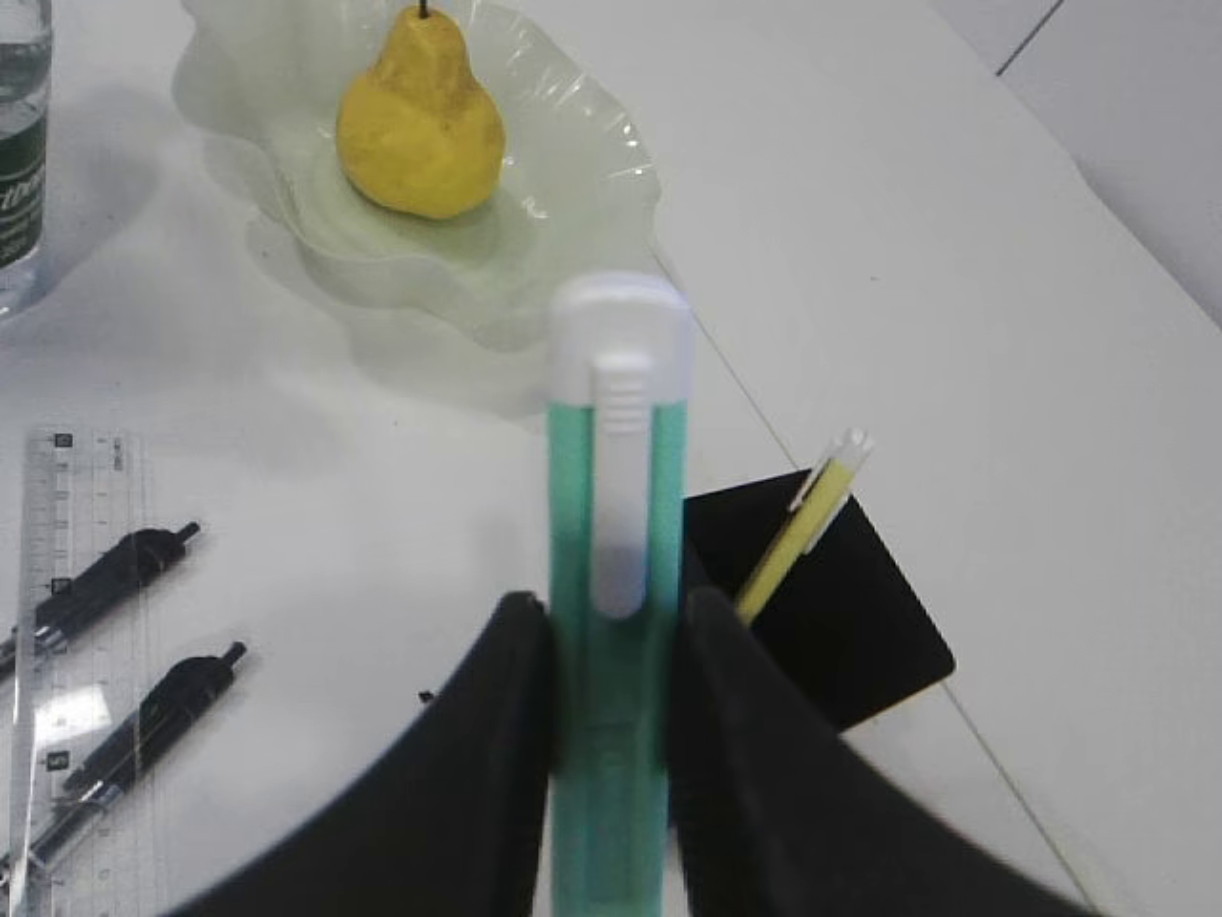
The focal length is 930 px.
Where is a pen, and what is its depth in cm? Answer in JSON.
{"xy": [188, 688], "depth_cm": 27.5}
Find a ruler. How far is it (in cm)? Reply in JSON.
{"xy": [79, 688], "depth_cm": 26.7}
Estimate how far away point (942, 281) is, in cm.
65.9
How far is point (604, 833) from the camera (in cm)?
11.2
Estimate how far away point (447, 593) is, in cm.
34.0
